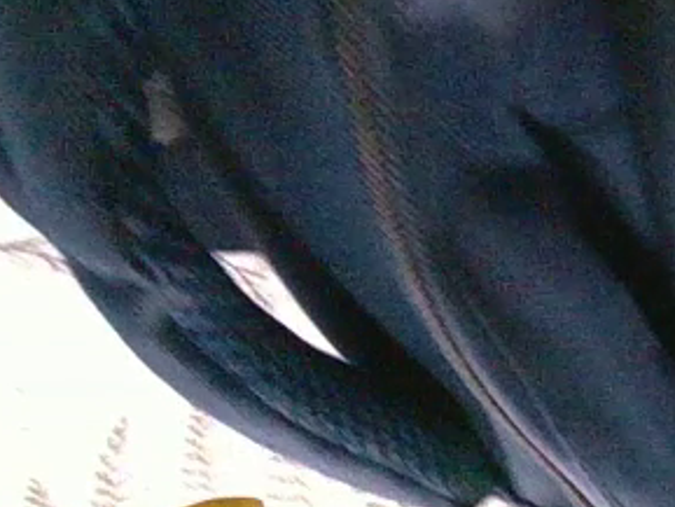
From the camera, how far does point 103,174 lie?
11.6cm

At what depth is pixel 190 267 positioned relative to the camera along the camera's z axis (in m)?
0.12

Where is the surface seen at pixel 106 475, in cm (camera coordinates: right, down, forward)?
(-5.0, 4.9, 21.5)

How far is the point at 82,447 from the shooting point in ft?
0.69

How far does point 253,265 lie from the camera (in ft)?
0.66

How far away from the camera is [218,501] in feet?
0.30

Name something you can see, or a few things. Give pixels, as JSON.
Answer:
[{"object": "padded strap", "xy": [300, 389]}]

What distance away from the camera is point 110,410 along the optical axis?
0.683 ft

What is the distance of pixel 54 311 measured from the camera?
193 mm

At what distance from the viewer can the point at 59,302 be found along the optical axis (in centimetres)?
19.2

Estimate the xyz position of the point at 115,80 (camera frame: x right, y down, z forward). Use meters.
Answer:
(-0.026, -0.021, 0.115)
